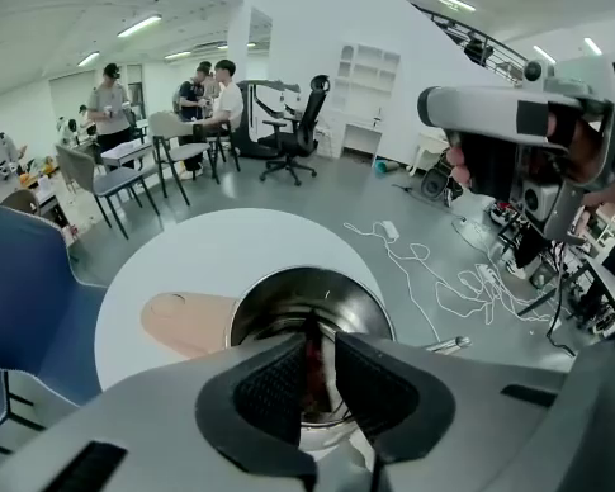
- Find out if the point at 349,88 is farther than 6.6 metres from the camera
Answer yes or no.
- No
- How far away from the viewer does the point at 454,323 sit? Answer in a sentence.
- The point at 454,323 appears at a camera distance of 1.09 metres.
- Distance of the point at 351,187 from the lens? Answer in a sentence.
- The camera is separated from the point at 351,187 by 2.46 metres.
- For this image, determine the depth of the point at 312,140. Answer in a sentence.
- Relative to the camera, the point at 312,140 sits at a depth of 2.19 metres.
